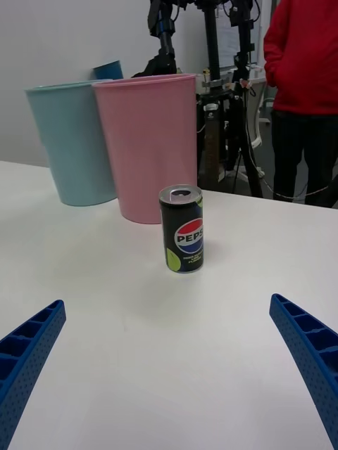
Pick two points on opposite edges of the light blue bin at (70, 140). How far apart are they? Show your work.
Physical span ~ 22.3 cm
Opposite edges: (62, 85), (80, 206)
Apparent span = sqrt((80 - 62)**2 + (206 - 85)**2) = 122 px
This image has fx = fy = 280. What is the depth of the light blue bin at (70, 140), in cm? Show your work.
Distance from the camera = focal length * physical span / apparent span = 280 * 22.3 / 122 = 51.2 cm
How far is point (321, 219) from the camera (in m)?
0.447
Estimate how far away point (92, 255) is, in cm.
41.3
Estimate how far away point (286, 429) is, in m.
0.201
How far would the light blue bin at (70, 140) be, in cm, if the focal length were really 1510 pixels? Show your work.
Distance from the camera = focal length * physical span / apparent span = 1510 * 22.3 / 122 = 276.0 cm
